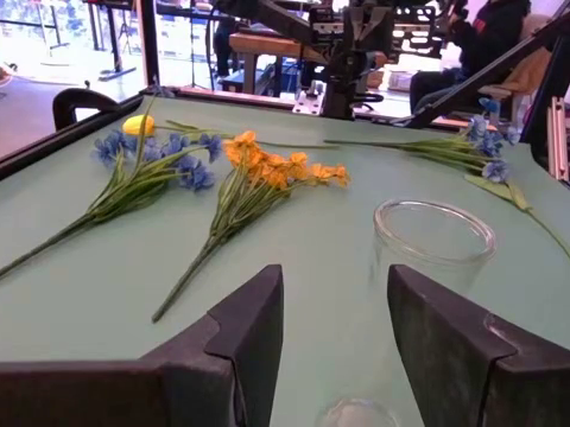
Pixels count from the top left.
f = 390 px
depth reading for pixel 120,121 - 64.4 cm
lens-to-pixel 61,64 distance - 424.4 cm
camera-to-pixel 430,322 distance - 7.7 cm
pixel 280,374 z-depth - 24.6 cm
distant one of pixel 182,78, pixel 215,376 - pixel 182,78
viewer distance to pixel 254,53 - 195.8 cm
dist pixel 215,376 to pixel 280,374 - 21.2 cm
